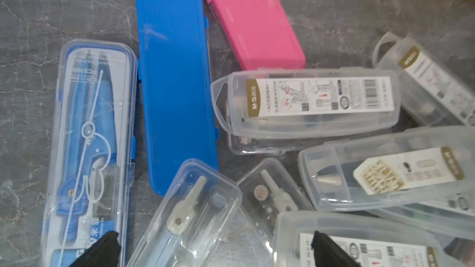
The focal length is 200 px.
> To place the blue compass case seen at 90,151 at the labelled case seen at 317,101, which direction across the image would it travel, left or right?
Right.
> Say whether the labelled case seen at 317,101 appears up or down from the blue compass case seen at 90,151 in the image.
Up.
